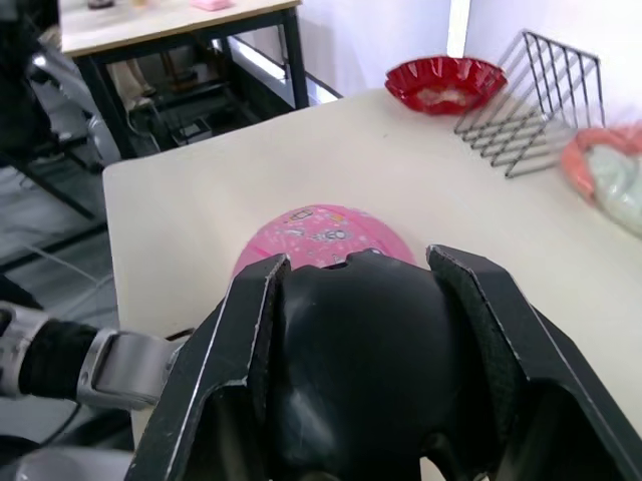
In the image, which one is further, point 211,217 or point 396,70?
point 396,70

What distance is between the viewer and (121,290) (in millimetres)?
513

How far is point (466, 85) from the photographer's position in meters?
0.84

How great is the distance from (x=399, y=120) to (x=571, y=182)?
325mm

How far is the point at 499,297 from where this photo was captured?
6.9 centimetres

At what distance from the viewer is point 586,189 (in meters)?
0.53

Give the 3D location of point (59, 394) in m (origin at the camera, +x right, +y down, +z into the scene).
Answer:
(-0.213, 0.128, 0.316)

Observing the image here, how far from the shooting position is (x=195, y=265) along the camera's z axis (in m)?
0.53

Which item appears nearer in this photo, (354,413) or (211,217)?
(354,413)

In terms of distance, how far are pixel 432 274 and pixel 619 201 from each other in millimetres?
547

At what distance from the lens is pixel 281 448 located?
6.4cm

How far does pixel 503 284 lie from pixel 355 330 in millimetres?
28

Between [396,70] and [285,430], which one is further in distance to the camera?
[396,70]

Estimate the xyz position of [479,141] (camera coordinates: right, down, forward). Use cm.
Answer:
(27.9, -16.8, 68.4)

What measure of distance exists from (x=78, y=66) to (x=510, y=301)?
56.70 inches

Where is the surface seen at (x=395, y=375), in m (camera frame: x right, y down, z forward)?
(0.012, 0.023, 0.065)

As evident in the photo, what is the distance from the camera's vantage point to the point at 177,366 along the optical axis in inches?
2.48

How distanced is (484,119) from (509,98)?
0.11 metres

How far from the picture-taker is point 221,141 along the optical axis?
0.78 metres

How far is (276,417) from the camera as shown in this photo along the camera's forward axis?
0.214 ft

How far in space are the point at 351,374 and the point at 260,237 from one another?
11.33 inches

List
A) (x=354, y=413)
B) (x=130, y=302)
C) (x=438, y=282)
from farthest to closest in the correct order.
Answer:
(x=130, y=302)
(x=438, y=282)
(x=354, y=413)

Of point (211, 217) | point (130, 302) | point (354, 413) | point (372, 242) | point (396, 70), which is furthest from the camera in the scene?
point (396, 70)
